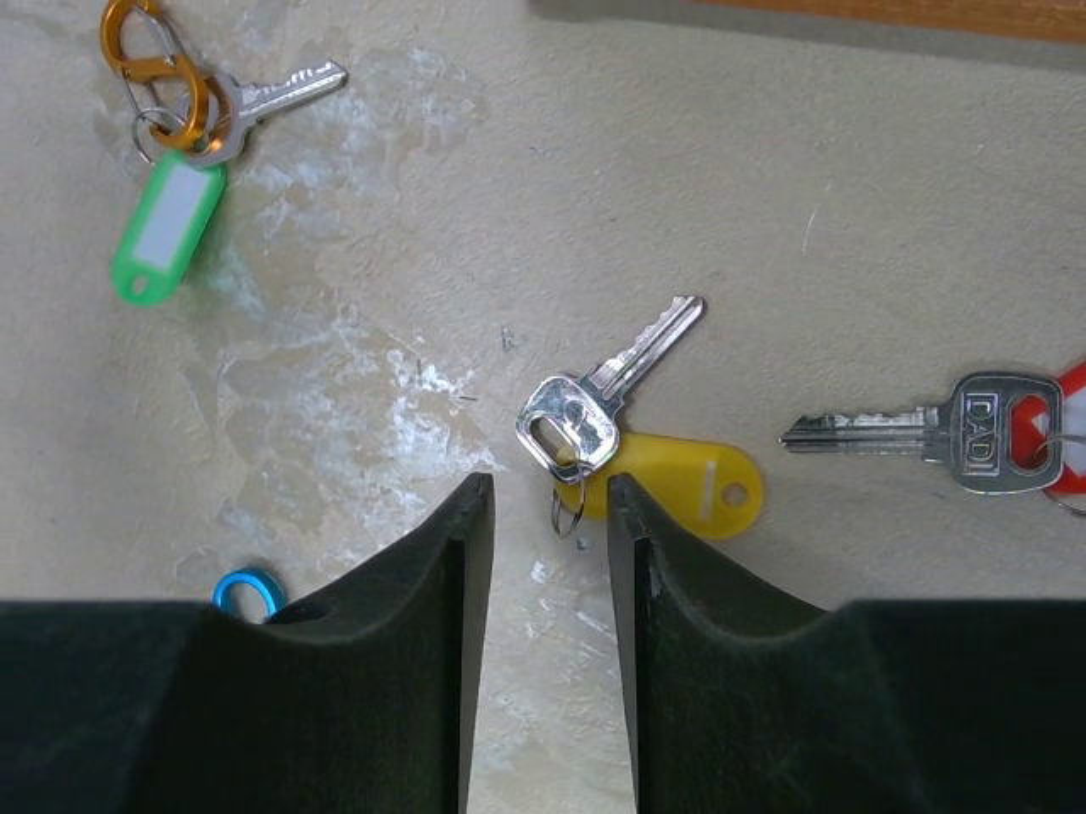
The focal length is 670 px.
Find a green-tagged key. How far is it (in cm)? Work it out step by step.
Position in the image: (182, 194)
Edges: (131, 303), (194, 168)
Apparent span = √((194 - 131)² + (303 - 168)²) = 149 px
Actual span ≈ 4.1 cm
Depth = focal length × actual span / apparent span = 670 × 4.1 / 149 = 18.4 cm
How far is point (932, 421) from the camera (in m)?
0.138
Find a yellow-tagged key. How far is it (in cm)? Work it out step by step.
Position in the image: (706, 484)
Edges: (598, 471), (762, 499)
Apparent span = √((762 - 598)² + (499 - 471)²) = 166 px
Actual span ≈ 3.8 cm
Depth = focal length × actual span / apparent span = 670 × 3.8 / 166 = 15.3 cm
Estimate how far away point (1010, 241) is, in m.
0.132
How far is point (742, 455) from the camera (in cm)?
15.0
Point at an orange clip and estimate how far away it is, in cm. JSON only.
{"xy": [172, 66], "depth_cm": 17.9}
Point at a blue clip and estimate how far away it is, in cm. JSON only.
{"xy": [255, 577], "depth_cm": 19.0}
